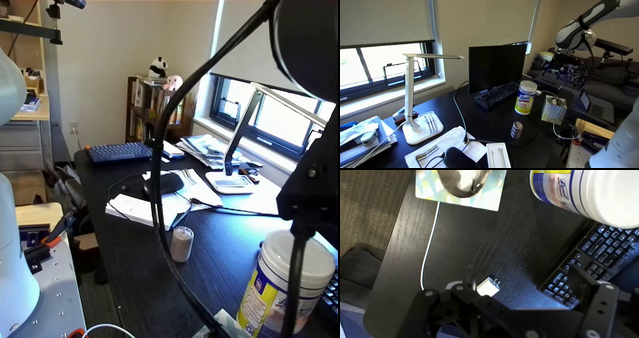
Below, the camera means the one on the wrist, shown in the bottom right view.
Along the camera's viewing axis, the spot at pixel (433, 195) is 9.0 inches out.
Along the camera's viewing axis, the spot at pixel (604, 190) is 6.9 inches out.
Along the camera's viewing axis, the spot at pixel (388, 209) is 40.4 inches out.
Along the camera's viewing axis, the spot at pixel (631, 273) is 18.6 inches out.
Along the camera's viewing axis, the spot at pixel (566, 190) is 9.0 inches out.
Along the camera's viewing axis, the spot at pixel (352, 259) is 38.5 inches out.
